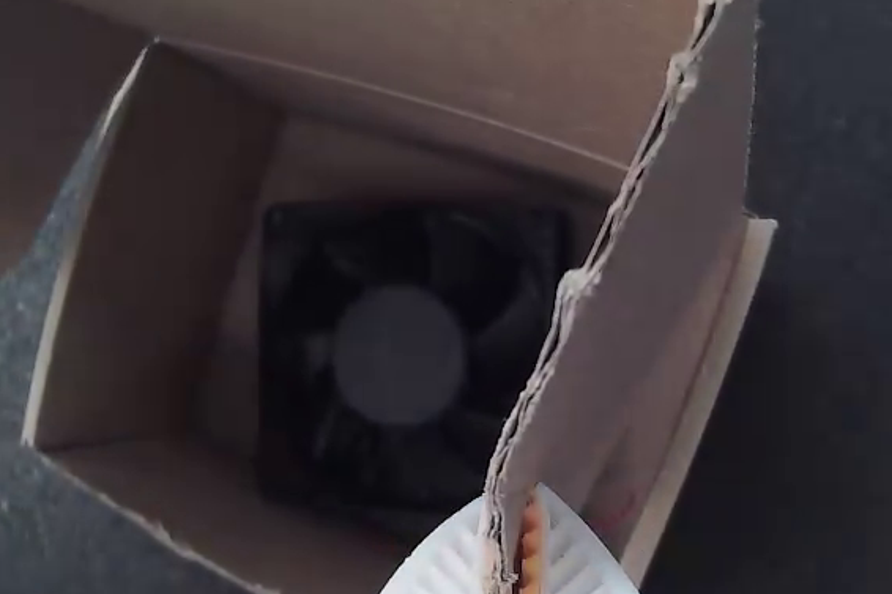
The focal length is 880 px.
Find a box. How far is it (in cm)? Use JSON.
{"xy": [158, 279], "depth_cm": 25.2}
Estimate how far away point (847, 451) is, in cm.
25.4
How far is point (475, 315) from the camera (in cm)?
24.8
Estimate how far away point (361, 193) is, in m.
0.285
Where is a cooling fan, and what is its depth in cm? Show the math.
Pixel: (397, 348)
Edges: (411, 511), (414, 205)
Size in the image = √((414 - 411)² + (511 - 205)²) = 306 px
Actual size ≈ 9.0 cm
Depth = focal length · actual size / size in the image = 880 · 9.0 / 306 = 25.9 cm
